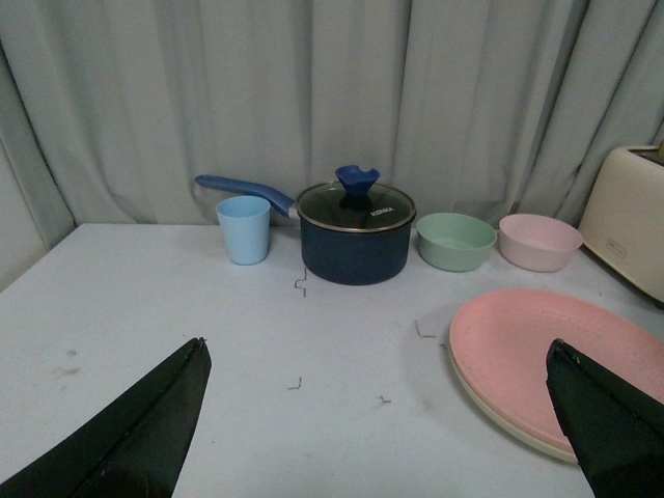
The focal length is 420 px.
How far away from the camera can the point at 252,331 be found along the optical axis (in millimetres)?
491

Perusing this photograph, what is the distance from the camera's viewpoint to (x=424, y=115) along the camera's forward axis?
590mm

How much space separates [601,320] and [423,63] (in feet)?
1.264

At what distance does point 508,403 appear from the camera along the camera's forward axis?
390 mm

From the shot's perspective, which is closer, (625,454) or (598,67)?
(625,454)

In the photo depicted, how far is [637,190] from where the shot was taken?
1.831 ft

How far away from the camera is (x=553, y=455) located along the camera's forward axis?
0.350m

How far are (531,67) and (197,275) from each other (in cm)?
54.6

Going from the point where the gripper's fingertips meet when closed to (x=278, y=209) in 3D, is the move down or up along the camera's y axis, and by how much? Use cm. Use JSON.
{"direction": "up", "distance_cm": 9.0}

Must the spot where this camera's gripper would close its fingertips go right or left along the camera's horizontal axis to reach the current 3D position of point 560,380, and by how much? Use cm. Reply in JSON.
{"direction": "right", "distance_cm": 4.4}

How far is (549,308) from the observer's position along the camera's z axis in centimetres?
50.0

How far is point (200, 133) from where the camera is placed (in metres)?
0.614

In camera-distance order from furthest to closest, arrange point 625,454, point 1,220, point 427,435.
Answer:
point 1,220 → point 427,435 → point 625,454

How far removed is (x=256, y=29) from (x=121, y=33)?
0.567 ft

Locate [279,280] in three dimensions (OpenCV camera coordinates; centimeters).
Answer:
(-7.3, 3.6, 58.0)

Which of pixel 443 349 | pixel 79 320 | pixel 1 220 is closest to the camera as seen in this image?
pixel 443 349

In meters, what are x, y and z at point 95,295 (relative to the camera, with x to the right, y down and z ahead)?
(-0.313, 0.053, 0.547)

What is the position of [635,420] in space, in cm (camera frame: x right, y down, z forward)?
(5.5, 3.0, 7.4)

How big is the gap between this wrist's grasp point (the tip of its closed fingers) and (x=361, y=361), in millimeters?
361

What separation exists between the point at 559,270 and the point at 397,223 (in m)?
0.270

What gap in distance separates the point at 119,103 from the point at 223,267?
276 millimetres

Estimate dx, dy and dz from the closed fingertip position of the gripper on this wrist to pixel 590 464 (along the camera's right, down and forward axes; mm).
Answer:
(45, 22, -16)

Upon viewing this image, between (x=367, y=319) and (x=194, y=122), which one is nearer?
(x=367, y=319)

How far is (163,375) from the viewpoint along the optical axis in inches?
3.29

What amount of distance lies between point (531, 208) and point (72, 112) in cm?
72.1

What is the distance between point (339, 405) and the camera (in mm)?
399

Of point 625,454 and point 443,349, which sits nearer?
point 625,454
